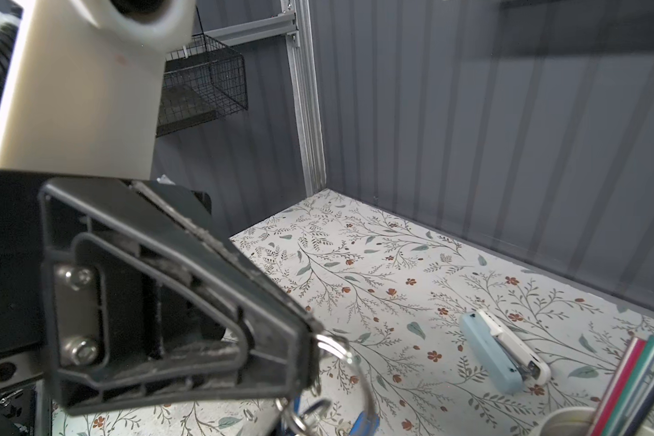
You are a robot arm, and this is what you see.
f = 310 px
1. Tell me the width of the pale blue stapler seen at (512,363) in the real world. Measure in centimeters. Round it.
~5cm
